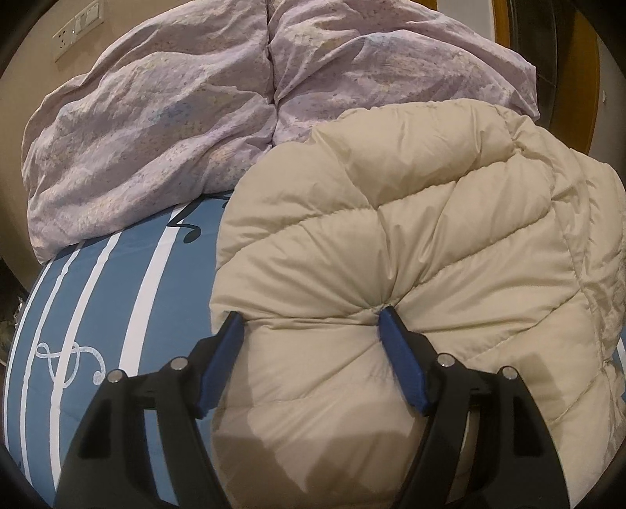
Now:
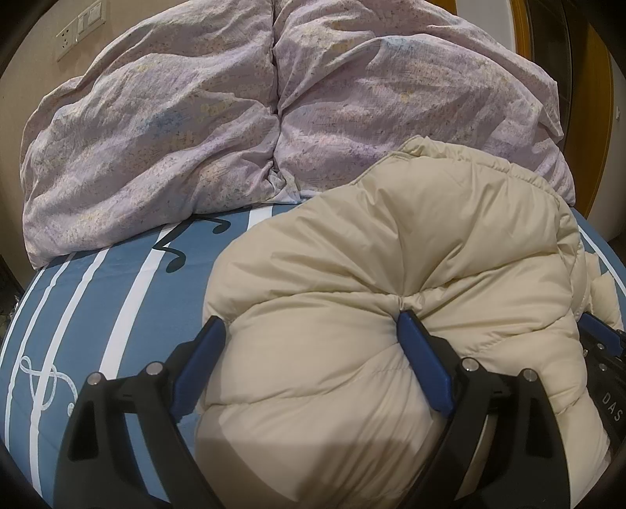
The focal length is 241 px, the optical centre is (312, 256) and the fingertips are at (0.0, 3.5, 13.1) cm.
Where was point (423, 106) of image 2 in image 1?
[402, 94]
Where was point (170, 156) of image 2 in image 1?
[181, 143]
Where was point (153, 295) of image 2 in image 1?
[173, 266]
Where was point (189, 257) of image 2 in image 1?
[203, 228]
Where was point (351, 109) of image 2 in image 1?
[340, 98]
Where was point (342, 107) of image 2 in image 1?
[332, 96]
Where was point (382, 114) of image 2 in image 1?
[366, 101]
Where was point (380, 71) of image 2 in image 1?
[364, 65]
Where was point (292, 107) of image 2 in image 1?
[288, 97]
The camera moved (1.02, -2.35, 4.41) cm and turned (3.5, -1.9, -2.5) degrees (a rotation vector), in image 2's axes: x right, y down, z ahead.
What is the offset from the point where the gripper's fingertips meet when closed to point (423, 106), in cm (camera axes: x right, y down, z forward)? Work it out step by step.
Match in image 1: (402, 94)
Lens distortion: too large to triangulate
Estimated depth ≈ 21.4 cm
Right of the camera ≈ 12.7 cm
Down from the camera ≈ -17.0 cm
From the fingertips = (right, down, depth) − fingertips = (12.7, -17.0, 21.4) − (0.0, 3.5, 13.1) = (12.7, -20.5, 8.3) cm
If I closed now, would that point be between the fingertips? no
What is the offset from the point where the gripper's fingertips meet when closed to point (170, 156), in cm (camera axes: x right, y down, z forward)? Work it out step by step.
Match in image 1: (181, 143)
Lens distortion: noticeable, but triangulation still works here
Without the rotation = (181, 143) rotated by (-3.5, 1.9, 2.5) degrees = (199, 157)
Parallax in x = 199 − 170 = 29 px
Pixels from centre = 199 − 312 = -113 px
Depth = (focal length × move right − pixels from centre × move ahead) ÷ parallax = (241 × 1.02 − (-113) × 4.41) ÷ 29 = (245.82 − (-498.33)) ÷ 29 = 744.15 ÷ 29 = 25.7 cm
Right of the camera ≈ -18.5 cm
Down from the camera ≈ -13.1 cm
From the fingertips = (right, down, depth) − fingertips = (-18.5, -13.1, 25.7) − (0.0, 3.5, 13.1) = (-18.5, -16.6, 12.6) cm
If I closed now, would that point be between the fingertips? no
